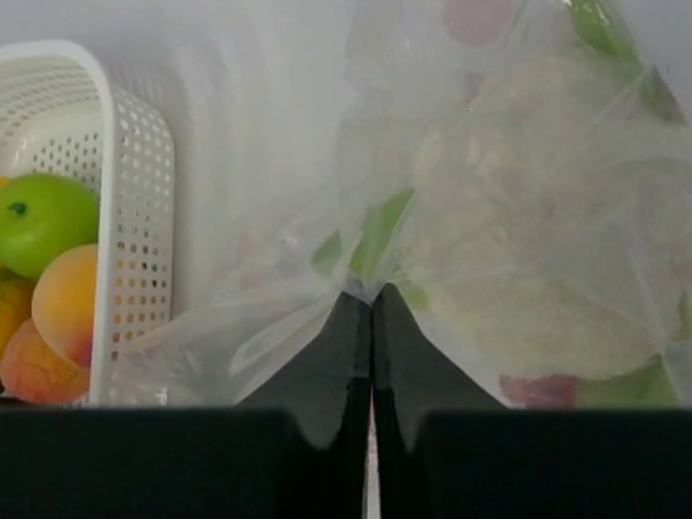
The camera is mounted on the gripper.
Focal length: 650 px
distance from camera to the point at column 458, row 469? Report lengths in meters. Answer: 0.033
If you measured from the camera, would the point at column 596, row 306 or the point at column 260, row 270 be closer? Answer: point at column 596, row 306
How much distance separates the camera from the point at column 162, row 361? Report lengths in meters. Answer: 0.452
